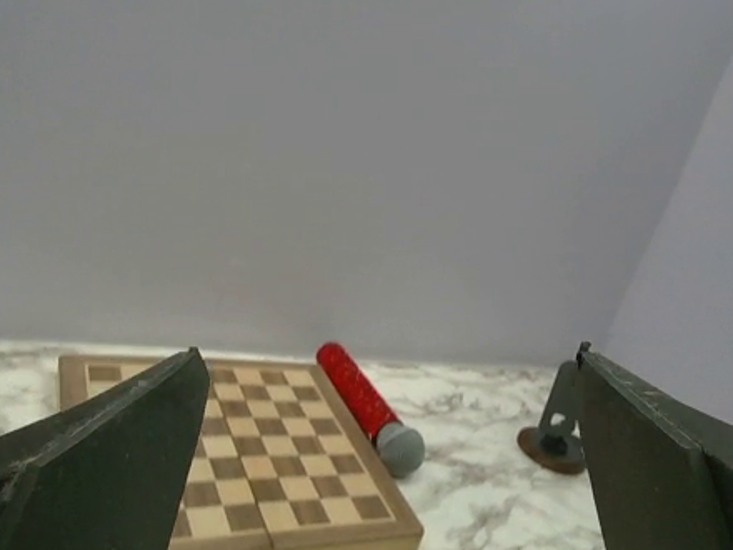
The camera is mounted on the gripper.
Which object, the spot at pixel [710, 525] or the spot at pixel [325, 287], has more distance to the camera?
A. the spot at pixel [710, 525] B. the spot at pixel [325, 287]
B.
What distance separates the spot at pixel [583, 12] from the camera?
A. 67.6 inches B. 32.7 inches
B.
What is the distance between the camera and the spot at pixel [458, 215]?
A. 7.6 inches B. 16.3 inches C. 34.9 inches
C.
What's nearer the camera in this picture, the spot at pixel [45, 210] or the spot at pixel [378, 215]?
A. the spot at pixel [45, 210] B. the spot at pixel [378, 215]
A.
